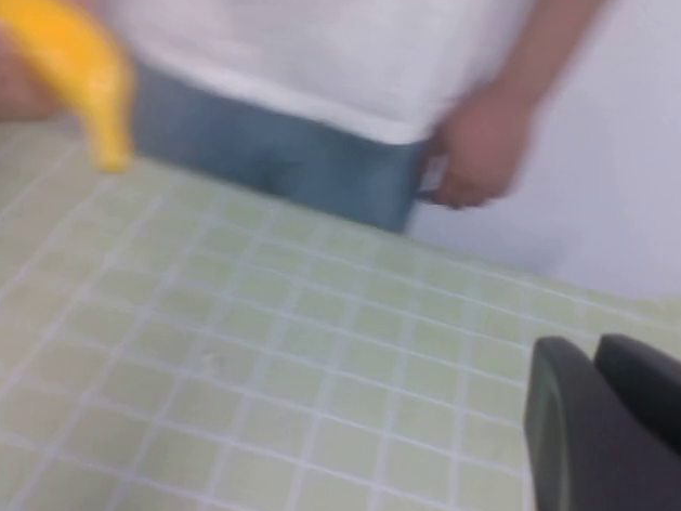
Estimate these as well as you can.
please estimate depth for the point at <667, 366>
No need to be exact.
About 4 in.
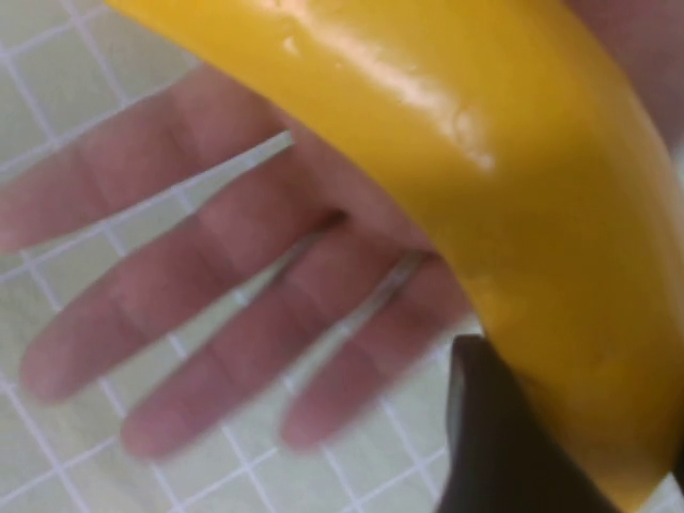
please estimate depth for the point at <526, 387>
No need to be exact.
About 4 in.
